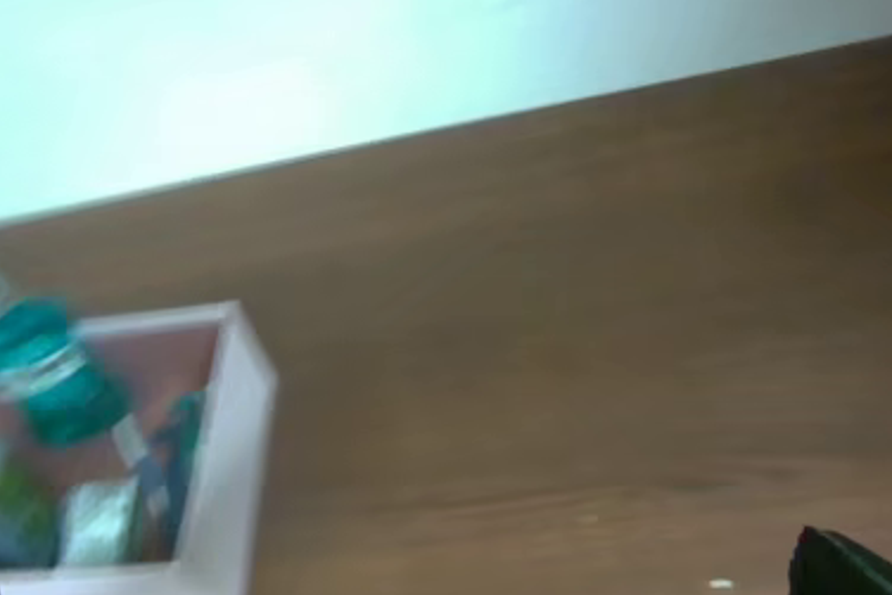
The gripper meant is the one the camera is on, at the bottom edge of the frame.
From the camera's perspective on the wrist, up or down to point at the box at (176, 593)?
=> down
From the jaws, how far left or right is the box? (Unit: centimetres) No need to be exact.
=> left: 11 cm
Forward gap along the gripper's axis between gripper tips and the box? (Unit: centimetres) No need to be exact.
=> approximately 26 cm
